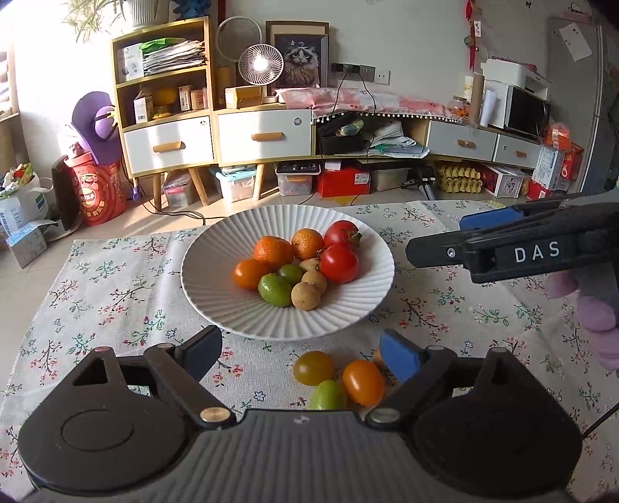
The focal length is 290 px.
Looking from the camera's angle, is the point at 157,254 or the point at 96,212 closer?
the point at 157,254

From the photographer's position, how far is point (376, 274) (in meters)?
0.270

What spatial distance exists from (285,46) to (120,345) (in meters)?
1.300

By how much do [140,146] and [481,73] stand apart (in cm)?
180.4

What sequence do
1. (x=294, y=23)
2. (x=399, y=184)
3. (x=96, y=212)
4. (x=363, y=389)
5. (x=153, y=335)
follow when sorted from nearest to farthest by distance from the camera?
(x=363, y=389) → (x=153, y=335) → (x=294, y=23) → (x=96, y=212) → (x=399, y=184)

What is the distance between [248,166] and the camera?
1138 mm

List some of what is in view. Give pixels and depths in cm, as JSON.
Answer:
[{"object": "orange tomato", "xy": [362, 383], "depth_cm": 19.2}, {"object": "yellow-green tomato", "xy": [313, 366], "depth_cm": 20.7}, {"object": "floral tablecloth", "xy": [116, 295], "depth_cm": 28.6}]

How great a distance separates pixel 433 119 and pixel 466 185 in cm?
44.3

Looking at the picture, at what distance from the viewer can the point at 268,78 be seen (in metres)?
0.994

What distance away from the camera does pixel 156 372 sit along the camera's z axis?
7.6 cm

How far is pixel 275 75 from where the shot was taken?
3.242ft

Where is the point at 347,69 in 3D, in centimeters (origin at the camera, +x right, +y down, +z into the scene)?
(21.9, -90.8, 110.2)

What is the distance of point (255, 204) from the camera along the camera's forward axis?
1.193 metres

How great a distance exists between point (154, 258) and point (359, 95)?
1066 mm

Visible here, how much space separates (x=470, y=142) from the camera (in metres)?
1.157

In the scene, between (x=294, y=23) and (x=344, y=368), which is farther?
(x=294, y=23)

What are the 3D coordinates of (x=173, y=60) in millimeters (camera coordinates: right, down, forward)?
(-452, -723, 759)

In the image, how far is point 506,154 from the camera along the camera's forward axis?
3.994 ft
